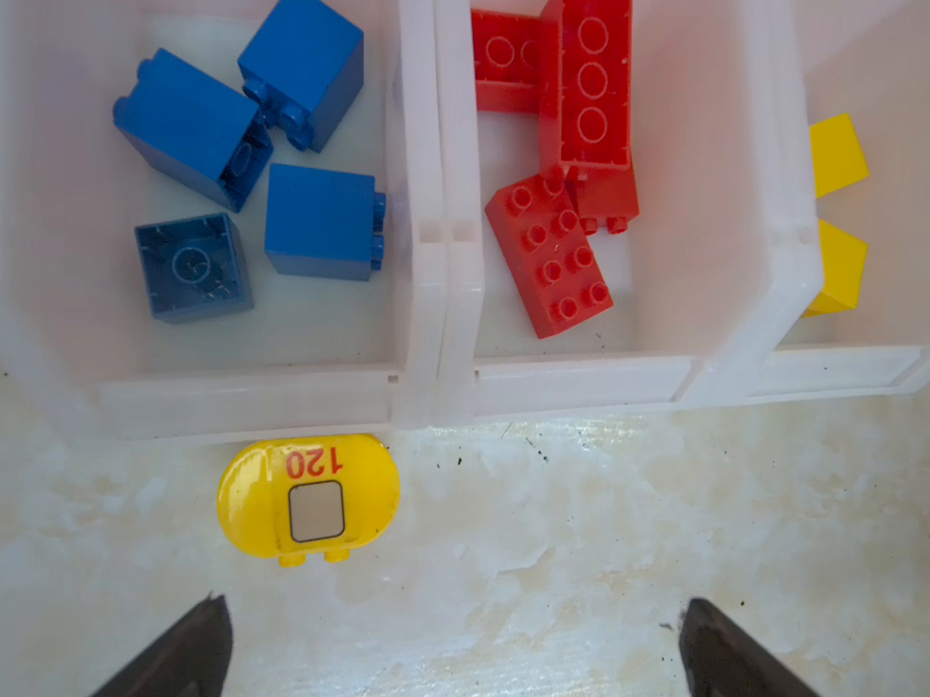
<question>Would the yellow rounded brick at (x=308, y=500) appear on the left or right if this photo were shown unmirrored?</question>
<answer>Left.</answer>
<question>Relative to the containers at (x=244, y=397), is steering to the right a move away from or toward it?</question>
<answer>Away from.</answer>
